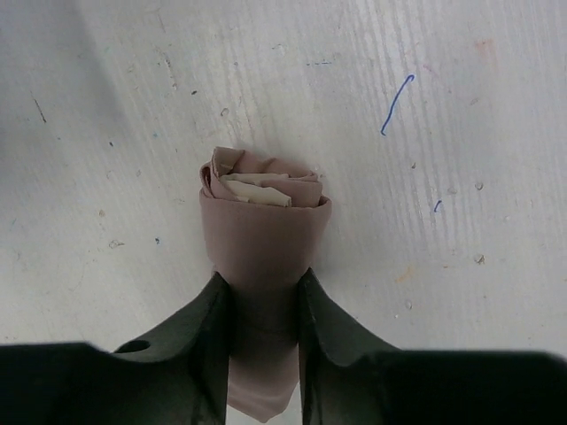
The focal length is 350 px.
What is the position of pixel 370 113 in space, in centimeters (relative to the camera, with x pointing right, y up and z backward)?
(3.1, 3.8, -13.0)

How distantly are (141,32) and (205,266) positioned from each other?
9.5 cm

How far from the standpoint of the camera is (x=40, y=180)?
0.142 m

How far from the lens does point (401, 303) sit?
15.2cm

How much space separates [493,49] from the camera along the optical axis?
122 mm

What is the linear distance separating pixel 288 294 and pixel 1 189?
129mm

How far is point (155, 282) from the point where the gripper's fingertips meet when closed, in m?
0.052

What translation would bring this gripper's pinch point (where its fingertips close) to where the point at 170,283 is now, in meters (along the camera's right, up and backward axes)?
(-0.045, -0.006, -0.006)

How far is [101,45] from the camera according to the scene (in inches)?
4.96

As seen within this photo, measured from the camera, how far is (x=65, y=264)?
0.502 ft

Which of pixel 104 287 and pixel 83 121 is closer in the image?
pixel 83 121

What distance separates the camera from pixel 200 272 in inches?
5.98

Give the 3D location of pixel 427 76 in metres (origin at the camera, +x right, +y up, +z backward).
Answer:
(0.050, 0.051, -0.125)

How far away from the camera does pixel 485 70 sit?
4.87 inches

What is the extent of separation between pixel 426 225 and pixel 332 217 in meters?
0.039

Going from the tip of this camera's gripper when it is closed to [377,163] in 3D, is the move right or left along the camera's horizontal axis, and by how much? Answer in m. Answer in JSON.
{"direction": "right", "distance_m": 0.043}

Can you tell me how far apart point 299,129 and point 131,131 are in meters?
0.066

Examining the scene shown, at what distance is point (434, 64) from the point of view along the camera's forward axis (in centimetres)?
12.4

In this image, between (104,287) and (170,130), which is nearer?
(170,130)

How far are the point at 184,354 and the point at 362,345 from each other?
0.116ft

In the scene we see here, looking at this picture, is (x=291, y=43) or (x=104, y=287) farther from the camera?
(x=104, y=287)

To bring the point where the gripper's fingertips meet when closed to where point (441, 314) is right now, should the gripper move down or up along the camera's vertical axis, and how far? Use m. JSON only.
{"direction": "down", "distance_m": 0.020}

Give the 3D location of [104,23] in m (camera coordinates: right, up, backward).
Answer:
(-0.067, 0.070, -0.124)

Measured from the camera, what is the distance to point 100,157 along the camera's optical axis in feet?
0.454
